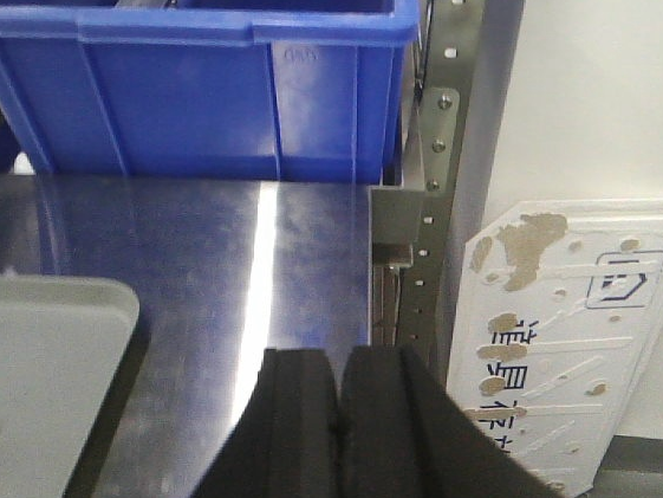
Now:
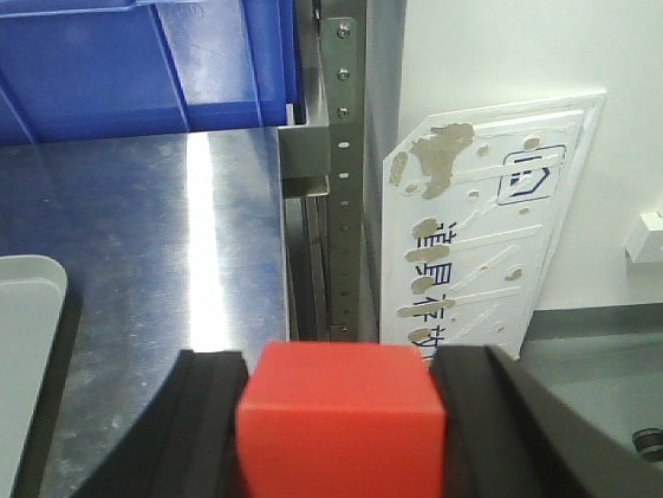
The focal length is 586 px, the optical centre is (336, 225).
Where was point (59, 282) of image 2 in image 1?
[131, 314]
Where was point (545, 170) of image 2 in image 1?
[641, 277]
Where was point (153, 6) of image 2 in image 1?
[268, 45]
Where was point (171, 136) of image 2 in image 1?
[263, 182]
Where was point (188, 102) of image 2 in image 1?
[284, 151]
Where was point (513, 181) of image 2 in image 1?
[605, 284]
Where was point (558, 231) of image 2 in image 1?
[650, 346]
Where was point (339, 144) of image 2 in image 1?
[424, 219]
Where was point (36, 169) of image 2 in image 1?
[123, 201]
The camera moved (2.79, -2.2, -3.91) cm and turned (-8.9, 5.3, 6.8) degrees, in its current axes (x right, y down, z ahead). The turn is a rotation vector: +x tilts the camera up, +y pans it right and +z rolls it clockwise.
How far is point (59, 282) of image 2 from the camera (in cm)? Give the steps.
In image 1: (131, 314)
Lens distortion: small
With the camera's turn undone = (131, 314) rotated by (8.9, -5.3, -6.8) degrees = (79, 251)
Shift in y = 251 - 282 = -31 px
Pixels from centre = 251 - 225 = 26 px
Depth = (focal length * move down - pixels from centre * move ahead) / shift = (586 * (-2.2) - 26 * (-3.91)) / (-31) = (-1289.2 - (-101.66)) / (-31) = -1187.54 / (-31) = 38.3 cm
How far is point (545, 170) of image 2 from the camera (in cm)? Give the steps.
In image 1: (641, 277)
Lens distortion: small
With the camera's turn undone = (641, 277) rotated by (8.9, -5.3, -6.8) degrees = (574, 154)
Shift in x = 574 - 545 = 29 px
Pixels from centre = 574 - 336 = 238 px
Depth = (focal length * move right - pixels from centre * move ahead) / shift = (586 * 2.79 - 238 * (-3.91)) / 29 = (1634.94 - (-930.58)) / 29 = 2565.52 / 29 = 88.5 cm
